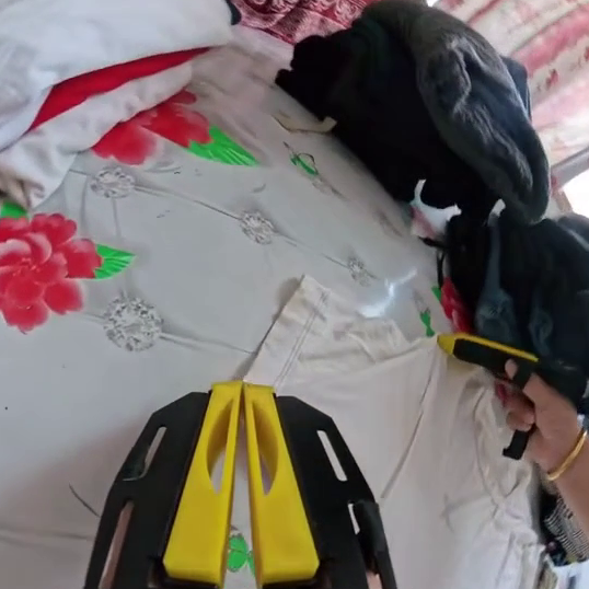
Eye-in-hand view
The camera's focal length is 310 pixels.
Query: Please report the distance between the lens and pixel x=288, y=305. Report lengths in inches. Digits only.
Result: 9.4
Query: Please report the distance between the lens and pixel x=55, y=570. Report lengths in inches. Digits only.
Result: 2.8
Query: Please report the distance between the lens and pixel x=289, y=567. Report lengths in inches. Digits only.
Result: 1.9
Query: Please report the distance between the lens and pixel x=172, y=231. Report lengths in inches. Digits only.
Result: 8.2
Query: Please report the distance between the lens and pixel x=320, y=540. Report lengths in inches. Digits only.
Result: 2.2
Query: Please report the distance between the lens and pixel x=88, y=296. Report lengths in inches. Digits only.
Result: 5.9
